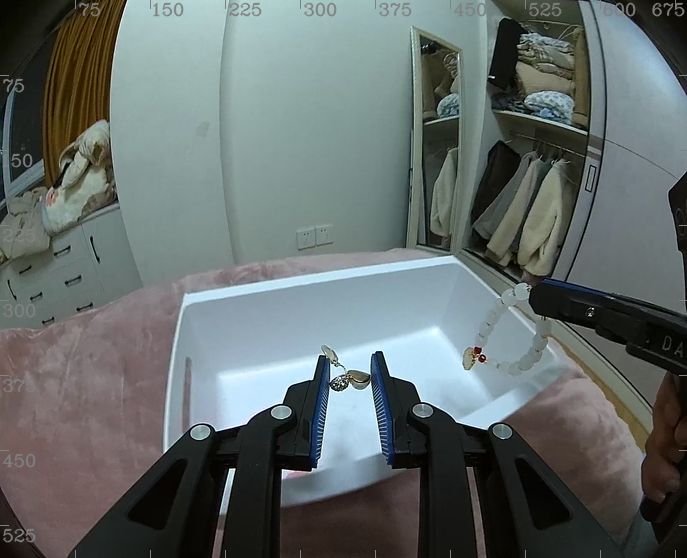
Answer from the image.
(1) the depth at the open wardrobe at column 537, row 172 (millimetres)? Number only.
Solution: 1112
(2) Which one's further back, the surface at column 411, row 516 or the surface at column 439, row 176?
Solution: surface at column 439, row 176
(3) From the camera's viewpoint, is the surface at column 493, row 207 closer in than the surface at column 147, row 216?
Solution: No.
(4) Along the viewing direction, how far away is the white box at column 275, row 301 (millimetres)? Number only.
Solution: 228
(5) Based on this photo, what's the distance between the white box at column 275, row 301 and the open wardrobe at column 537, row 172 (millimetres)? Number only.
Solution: 1646
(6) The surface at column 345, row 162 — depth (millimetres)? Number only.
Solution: 1038
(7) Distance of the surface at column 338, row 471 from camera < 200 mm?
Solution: Yes.
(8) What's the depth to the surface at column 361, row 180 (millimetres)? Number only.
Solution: 1122
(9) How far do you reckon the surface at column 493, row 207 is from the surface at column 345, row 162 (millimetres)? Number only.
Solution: 995
